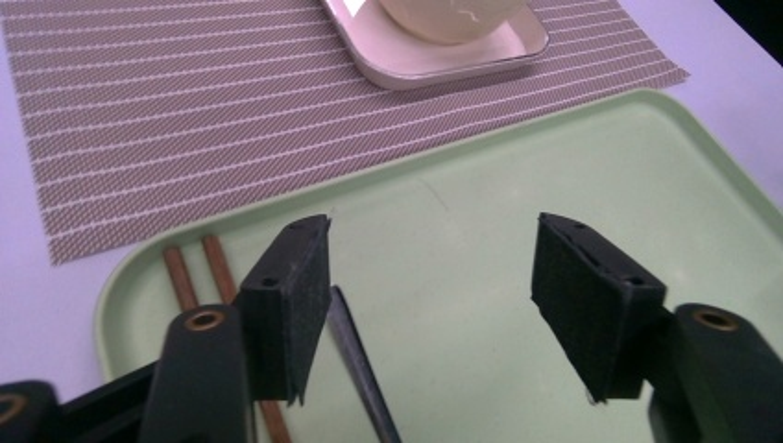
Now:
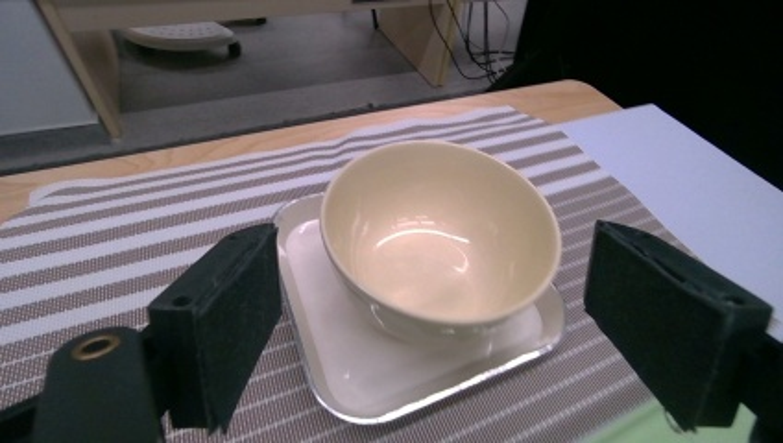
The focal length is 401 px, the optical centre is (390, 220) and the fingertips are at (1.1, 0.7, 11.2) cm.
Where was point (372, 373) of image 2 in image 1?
[395, 49]
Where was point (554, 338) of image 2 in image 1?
[538, 50]
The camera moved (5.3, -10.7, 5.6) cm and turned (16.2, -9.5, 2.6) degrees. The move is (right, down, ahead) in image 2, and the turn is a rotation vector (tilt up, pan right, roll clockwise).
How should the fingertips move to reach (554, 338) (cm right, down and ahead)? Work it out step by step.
Same point in image 1: (538, 50)
Lens distortion: small
With the camera's turn undone = (538, 50) rotated by (-16.2, 9.5, -2.6) degrees = (598, 157)
Parallax in y = 157 − 338 = -181 px
Pixels from centre = 157 − 220 = -63 px
Depth = (focal length × move down − pixels from centre × move ahead) ÷ parallax = (401 × (-10.7) − (-63) × 5.6) ÷ (-181) = (-4290.7 − (-352.8)) ÷ (-181) = -3937.9 ÷ (-181) = 21.8 cm
Right of the camera = (x − centre x) × depth ÷ focal length = (554 − 390) × 21.8 ÷ 401 = 8.9 cm
Down from the camera = (y − centre y) × depth ÷ focal length = (338 − 220) × 21.8 ÷ 401 = 6.4 cm
From the fingertips = (right, down, depth) − fingertips = (8.9, 6.4, 21.8) − (1.1, 0.7, 11.2) = (7.8, 5.7, 10.6) cm
Is that point where the fingertips would close? no
